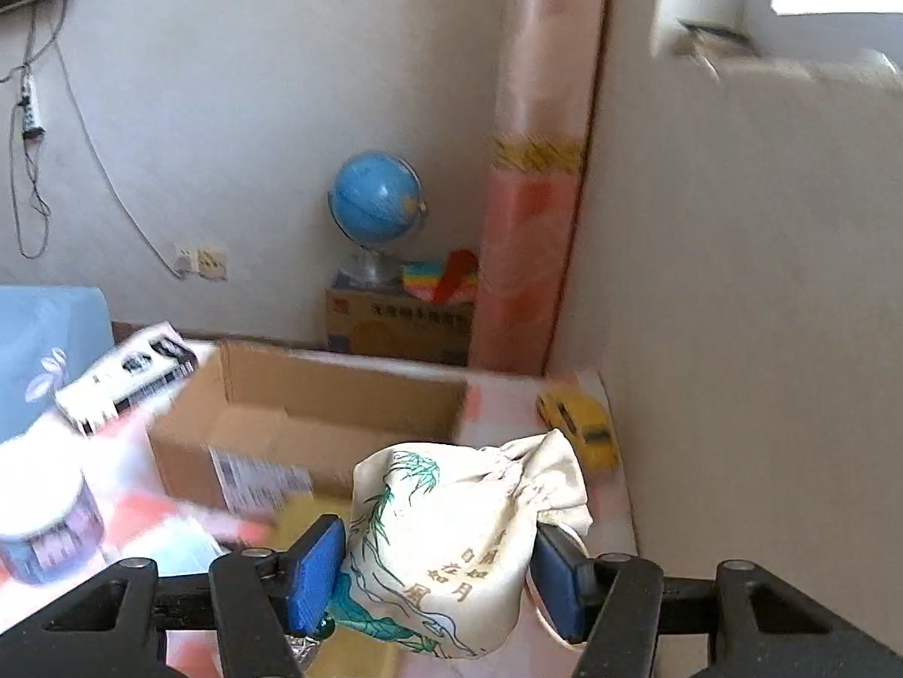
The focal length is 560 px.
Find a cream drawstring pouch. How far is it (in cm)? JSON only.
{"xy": [442, 521], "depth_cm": 12.7}
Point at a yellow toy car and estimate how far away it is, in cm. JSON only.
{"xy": [563, 409], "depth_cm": 50.8}
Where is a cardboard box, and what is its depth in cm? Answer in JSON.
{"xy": [267, 425], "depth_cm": 48.9}
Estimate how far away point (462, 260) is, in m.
1.303
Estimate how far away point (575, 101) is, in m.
0.773
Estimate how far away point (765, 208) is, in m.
0.272
